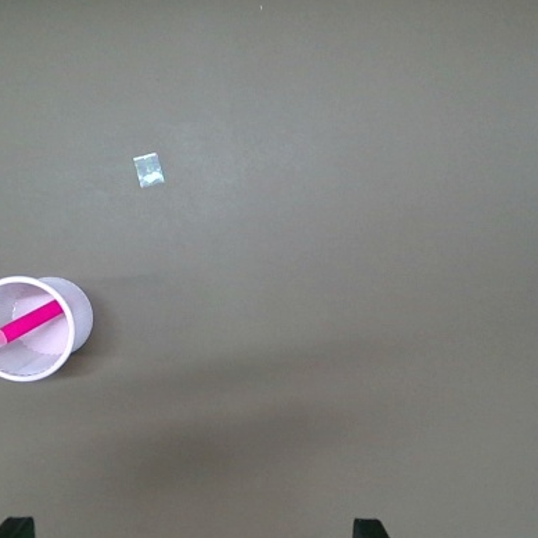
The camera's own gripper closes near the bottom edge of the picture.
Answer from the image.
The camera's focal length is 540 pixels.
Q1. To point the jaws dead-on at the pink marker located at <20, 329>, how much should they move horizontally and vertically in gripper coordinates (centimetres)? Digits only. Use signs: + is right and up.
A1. [-17.4, 3.4]

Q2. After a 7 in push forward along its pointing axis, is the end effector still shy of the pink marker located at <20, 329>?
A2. yes

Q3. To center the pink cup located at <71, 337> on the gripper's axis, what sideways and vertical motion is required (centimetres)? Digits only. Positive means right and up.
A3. [-12.8, 2.7]

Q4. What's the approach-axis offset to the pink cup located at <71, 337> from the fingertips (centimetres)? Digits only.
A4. 30.6

